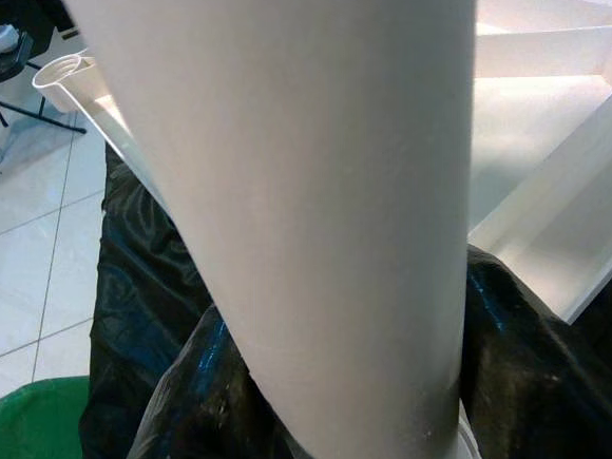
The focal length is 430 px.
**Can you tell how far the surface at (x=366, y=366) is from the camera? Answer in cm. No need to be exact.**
5 cm

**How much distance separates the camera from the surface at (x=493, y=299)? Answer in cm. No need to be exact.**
6 cm

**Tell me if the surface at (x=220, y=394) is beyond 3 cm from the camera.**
Yes

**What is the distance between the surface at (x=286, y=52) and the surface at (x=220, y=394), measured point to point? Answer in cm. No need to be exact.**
4 cm

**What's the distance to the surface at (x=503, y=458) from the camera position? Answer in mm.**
59 mm

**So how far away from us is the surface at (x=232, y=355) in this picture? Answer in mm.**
62 mm

